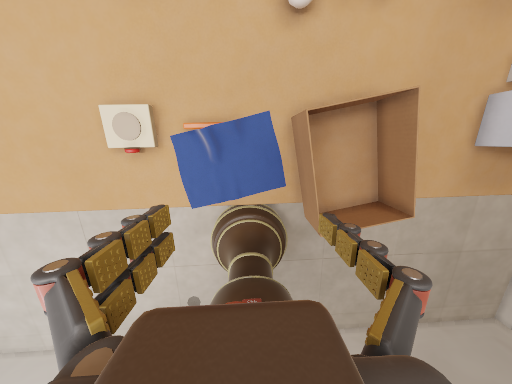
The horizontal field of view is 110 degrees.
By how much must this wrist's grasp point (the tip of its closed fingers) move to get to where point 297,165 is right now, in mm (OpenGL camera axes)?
(130, 107, -366)

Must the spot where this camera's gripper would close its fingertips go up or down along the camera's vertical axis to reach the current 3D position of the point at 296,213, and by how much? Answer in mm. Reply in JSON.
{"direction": "down", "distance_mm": 133}

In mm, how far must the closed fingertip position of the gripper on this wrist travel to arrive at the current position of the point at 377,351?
119

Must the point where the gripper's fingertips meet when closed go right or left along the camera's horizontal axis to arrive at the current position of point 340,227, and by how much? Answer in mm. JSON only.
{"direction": "right", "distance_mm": 72}

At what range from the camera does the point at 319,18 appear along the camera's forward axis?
44.0 centimetres

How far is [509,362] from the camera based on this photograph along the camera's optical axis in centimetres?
143.2

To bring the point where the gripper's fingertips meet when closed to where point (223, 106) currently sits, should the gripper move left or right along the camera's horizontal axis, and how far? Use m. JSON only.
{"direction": "left", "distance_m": 0.077}

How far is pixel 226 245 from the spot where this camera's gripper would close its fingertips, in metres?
1.023

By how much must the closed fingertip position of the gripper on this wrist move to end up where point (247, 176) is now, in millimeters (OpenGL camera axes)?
(-16, 75, -366)

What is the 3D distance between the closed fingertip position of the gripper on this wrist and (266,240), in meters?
0.981

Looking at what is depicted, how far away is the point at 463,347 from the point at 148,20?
286.8 cm

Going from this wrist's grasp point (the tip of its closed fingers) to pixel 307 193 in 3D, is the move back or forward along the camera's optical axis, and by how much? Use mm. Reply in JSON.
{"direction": "forward", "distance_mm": 323}

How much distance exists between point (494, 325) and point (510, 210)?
3.772 feet

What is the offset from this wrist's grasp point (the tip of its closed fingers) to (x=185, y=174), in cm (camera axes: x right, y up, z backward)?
(-19.3, 8.0, -35.4)

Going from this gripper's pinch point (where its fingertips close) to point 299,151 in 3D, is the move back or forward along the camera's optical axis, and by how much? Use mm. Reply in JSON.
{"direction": "forward", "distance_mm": 315}

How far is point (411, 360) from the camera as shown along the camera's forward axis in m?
0.040

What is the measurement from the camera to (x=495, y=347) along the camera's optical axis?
60.48 inches

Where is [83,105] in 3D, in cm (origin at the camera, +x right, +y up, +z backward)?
(-43.7, 21.9, -46.1)

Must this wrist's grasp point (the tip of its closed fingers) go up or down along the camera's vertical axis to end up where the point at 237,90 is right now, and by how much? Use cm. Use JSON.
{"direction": "up", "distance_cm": 29.3}

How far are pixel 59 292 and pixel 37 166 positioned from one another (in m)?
0.681
